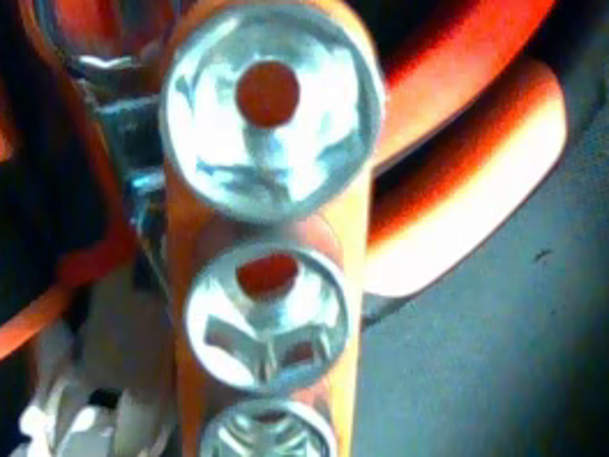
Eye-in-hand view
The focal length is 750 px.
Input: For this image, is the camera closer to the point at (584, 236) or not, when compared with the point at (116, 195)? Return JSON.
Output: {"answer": false}
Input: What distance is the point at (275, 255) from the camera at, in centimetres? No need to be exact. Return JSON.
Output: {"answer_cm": 7}
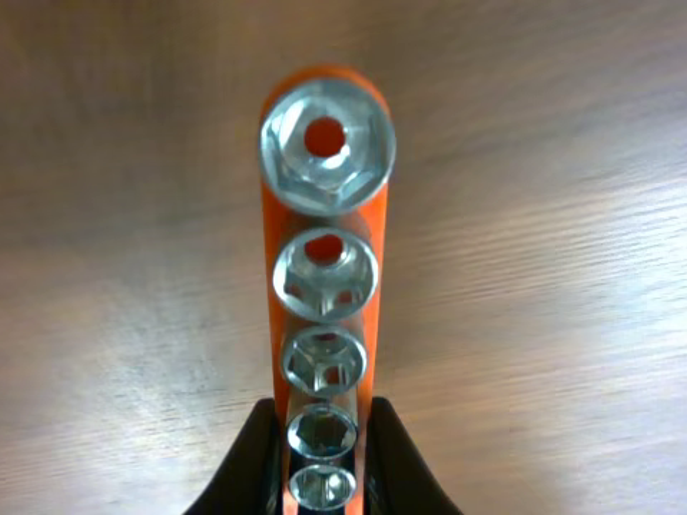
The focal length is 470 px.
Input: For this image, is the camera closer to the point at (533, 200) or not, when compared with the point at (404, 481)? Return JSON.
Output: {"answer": false}
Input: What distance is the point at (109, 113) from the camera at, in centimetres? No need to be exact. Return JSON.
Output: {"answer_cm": 10}
